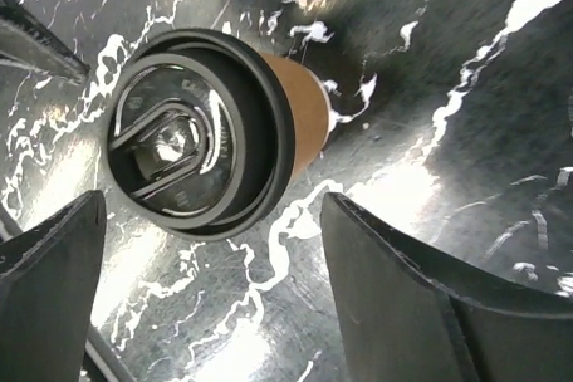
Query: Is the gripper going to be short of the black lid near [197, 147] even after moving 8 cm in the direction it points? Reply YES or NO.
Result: NO
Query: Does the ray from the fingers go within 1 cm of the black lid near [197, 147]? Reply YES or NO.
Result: NO
